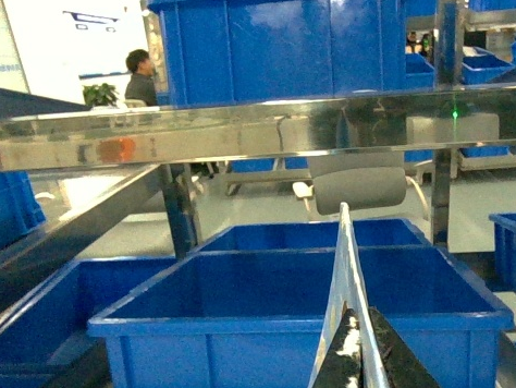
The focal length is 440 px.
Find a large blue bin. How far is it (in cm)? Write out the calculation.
Pixel: (308, 36)
Edges: (165, 48), (404, 30)
Span in the image = √((404 − 165)² + (48 − 30)²) = 240 px
True span ≈ 31.9 cm
Distance from the camera = focal length × true span / span in the image = 440 × 31.9 / 240 = 58.5 cm
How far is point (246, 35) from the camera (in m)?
0.583
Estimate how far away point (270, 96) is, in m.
0.600
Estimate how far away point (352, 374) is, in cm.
7.5
